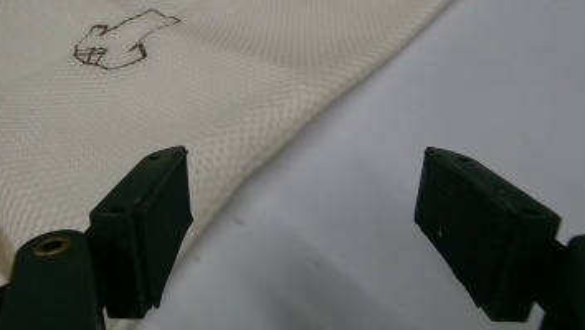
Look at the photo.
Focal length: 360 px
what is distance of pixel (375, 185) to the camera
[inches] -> It's about 6.2 in away.
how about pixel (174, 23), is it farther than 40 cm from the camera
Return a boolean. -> false
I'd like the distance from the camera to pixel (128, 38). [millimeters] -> Around 232 mm.
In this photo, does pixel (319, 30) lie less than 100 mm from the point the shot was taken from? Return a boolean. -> false
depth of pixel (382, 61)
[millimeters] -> 207 mm from the camera.
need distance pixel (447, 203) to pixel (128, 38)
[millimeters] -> ~225 mm
